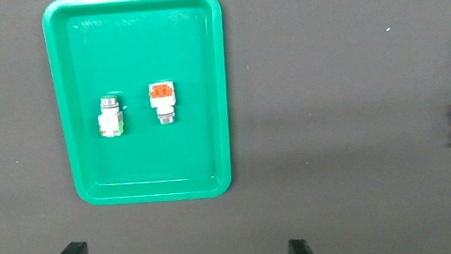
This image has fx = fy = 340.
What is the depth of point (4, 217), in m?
0.618
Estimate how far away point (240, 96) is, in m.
0.559
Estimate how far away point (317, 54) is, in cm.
54.0
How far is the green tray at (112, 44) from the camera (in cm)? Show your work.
Physical span ~ 26.3 cm
Opposite edges: (58, 104), (225, 91)
Apparent span = sqrt((225 - 58)**2 + (104 - 91)**2) = 168 px
Distance = focal length * physical span / apparent span = 340 * 26.3 / 168 = 53.2 cm
